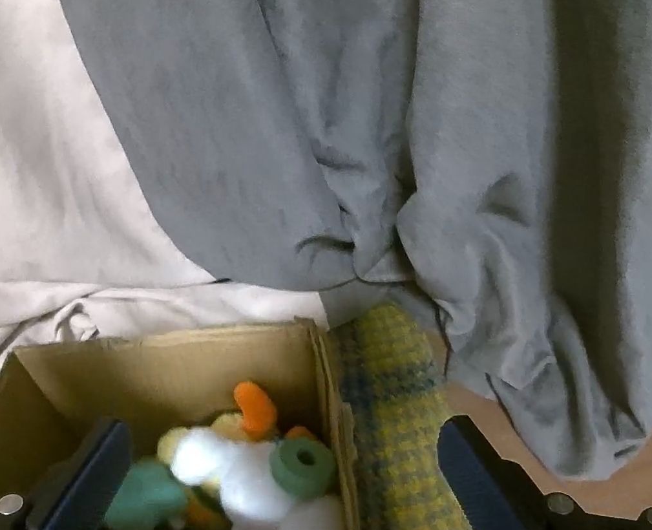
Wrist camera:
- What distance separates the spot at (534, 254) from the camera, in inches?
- The depth is 14.4 inches.
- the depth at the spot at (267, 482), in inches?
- Depth: 7.1 inches.
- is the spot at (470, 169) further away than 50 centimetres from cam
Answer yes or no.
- no
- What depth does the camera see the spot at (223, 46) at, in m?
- Maybe 0.222 metres.
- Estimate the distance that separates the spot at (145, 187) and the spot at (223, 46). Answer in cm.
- That's roughly 18.9 centimetres.
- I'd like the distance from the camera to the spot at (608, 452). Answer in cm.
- It's about 25.2 centimetres away.
